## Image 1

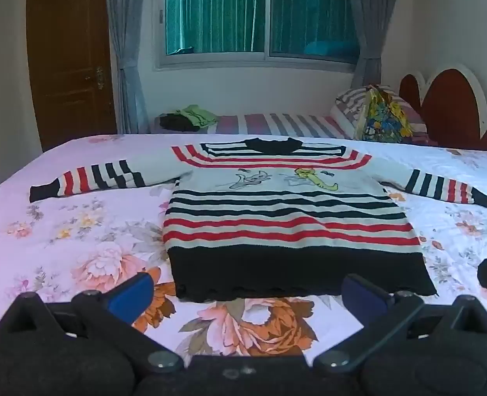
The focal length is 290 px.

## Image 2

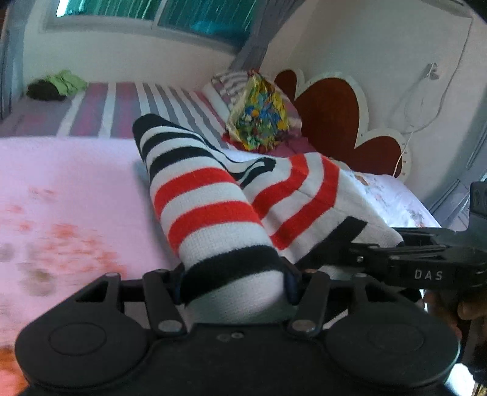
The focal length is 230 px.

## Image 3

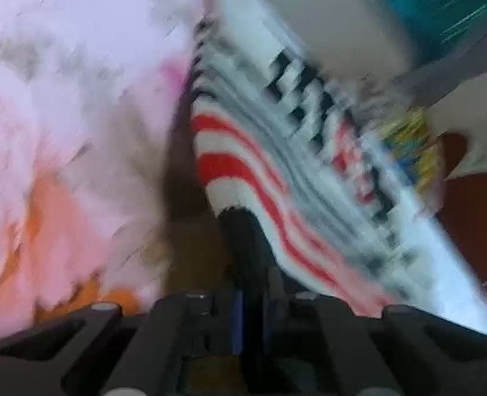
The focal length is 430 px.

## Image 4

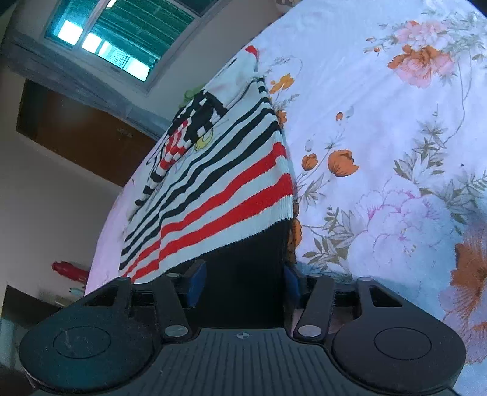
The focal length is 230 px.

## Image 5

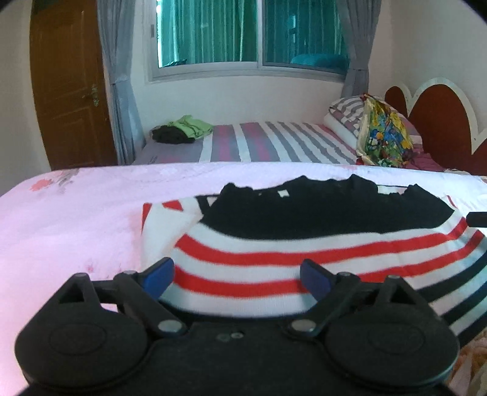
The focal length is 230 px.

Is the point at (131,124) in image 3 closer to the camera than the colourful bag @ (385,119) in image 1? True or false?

True.

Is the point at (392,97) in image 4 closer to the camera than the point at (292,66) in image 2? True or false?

True.

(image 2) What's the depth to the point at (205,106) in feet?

4.5ft.

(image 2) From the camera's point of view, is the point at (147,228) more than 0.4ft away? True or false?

True.

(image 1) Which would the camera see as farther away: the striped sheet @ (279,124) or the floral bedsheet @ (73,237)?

The striped sheet.

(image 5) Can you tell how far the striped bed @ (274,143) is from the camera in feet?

4.1ft.

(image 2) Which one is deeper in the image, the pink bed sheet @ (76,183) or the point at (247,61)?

The point at (247,61).

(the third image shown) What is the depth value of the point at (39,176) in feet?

0.5ft.

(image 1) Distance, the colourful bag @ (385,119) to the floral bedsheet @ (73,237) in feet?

5.6ft.

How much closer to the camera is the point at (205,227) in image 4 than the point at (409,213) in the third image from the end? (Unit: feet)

1.4ft.

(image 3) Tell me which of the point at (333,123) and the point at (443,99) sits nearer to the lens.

The point at (333,123).

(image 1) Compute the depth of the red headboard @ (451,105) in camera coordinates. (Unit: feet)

4.5ft.

